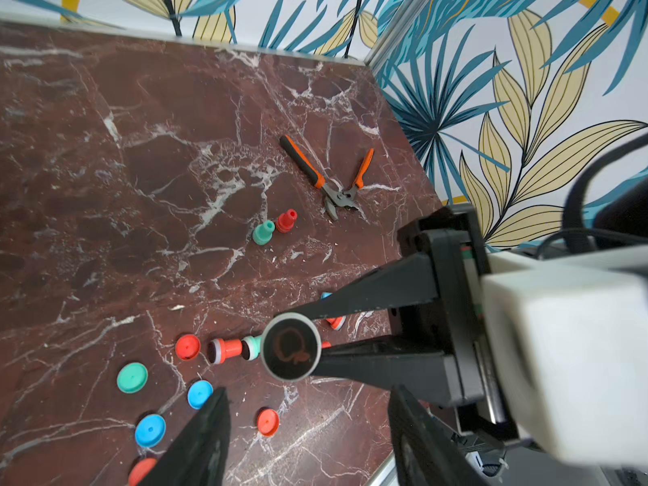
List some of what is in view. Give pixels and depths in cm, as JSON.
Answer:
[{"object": "green cap", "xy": [131, 377], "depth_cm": 27.5}, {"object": "tabletop", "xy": [88, 210], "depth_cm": 30.7}]

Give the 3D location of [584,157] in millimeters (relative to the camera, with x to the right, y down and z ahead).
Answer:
(496, -153, 548)

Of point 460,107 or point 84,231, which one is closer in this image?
point 84,231

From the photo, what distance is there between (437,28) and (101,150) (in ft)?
2.49

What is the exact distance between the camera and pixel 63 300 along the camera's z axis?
0.27m

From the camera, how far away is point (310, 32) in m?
0.63

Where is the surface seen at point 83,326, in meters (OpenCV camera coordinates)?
(-0.251, 0.081, 0.270)

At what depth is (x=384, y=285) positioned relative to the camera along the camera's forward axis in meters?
0.13

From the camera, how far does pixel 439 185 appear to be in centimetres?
77.9

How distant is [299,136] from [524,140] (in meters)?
0.48

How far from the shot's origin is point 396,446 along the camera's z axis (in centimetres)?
8.8

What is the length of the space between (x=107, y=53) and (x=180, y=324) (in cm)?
39.1

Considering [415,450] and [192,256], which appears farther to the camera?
[192,256]

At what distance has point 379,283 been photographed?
0.13 metres

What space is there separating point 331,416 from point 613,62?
2.338 ft

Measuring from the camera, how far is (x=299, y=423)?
0.35 metres

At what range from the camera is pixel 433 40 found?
691 millimetres

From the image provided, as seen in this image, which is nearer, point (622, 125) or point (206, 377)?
point (206, 377)
